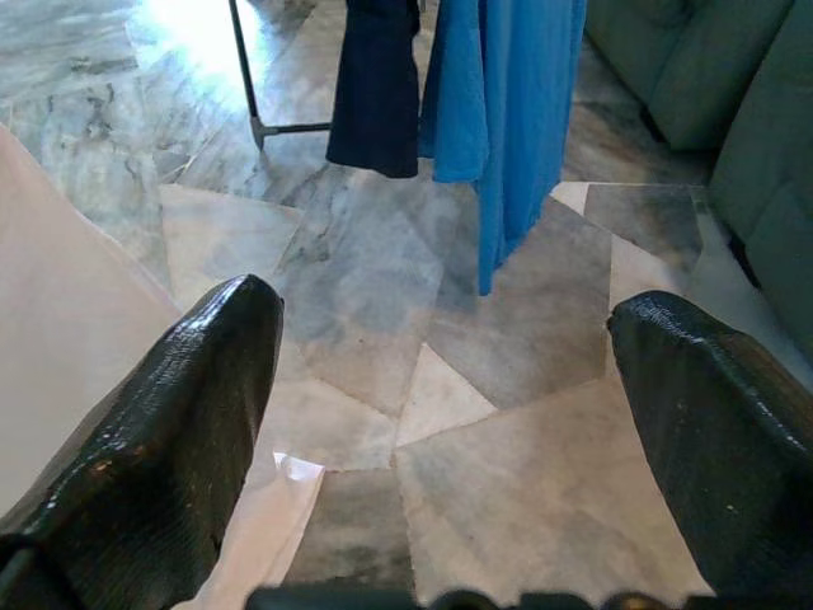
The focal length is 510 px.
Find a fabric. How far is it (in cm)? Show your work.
Location: (376, 142)
Edges: (337, 87), (417, 89)
Apparent size = √((417 − 337)² + (89 − 87)²) = 80 px
True size ≈ 8.7 cm
Distance = focal length × true size ÷ apparent size = 510 × 8.7 ÷ 80 = 55.5 cm
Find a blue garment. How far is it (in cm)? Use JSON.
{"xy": [496, 115], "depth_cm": 59.9}
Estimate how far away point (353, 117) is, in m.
0.57
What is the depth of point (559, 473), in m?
0.76
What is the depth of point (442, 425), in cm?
80.2
